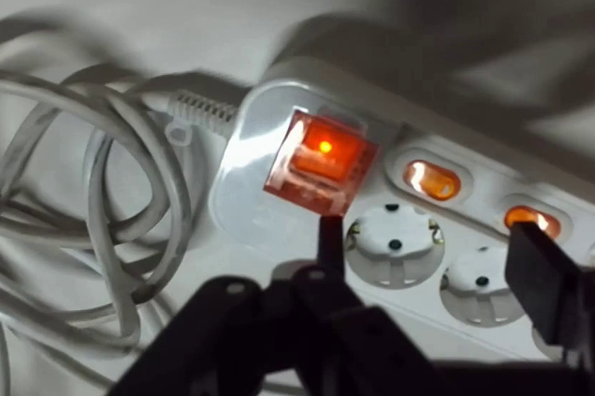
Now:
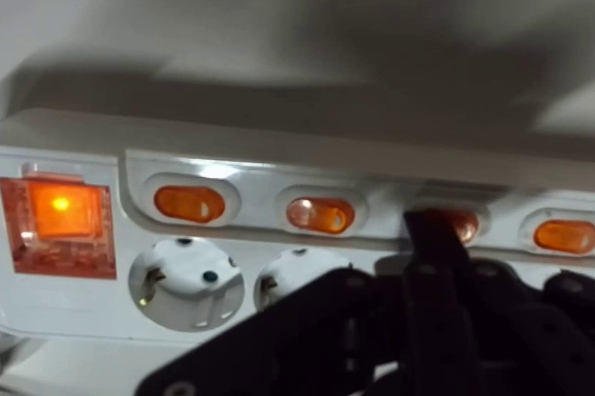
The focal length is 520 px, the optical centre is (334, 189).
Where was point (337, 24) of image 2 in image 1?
[586, 71]
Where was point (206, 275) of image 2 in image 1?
[392, 242]
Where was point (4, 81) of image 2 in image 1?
[295, 25]
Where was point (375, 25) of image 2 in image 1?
out of view
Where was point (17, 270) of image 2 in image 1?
[265, 188]
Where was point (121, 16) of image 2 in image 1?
[415, 8]
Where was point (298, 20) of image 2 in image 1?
[556, 58]
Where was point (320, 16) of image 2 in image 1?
[575, 61]
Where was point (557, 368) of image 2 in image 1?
on the gripper
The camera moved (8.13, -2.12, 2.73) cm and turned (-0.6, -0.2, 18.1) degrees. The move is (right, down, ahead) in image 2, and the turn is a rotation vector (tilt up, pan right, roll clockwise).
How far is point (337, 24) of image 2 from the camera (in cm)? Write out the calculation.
Match in image 1: (586, 71)
Lens distortion: small
With the camera's turn undone = (586, 71) rotated by (0.6, 0.2, -18.1) degrees = (539, -8)
Parallax in x = 539 - 337 = 202 px
Pixels from centre = 539 - 334 = 205 px
Depth = (focal length · move right - pixels from centre · move ahead) / parallax = (520 · 8.13 - 205 · 2.73) / 202 = (4227.6 - 559.65) / 202 = 3667.95 / 202 = 18.2 cm
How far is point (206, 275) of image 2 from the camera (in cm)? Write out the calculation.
Match in image 1: (392, 242)
Lens distortion: small
With the camera's turn undone = (392, 242) rotated by (0.6, 0.2, -18.1) degrees = (407, 216)
Parallax in x = 407 - 206 = 201 px
Pixels from centre = 407 - 334 = 73 px
Depth = (focal length · move right - pixels from centre · move ahead) / parallax = (520 · 8.13 - 73 · 2.73) / 201 = (4227.6 - 199.29) / 201 = 4028.31 / 201 = 20.0 cm
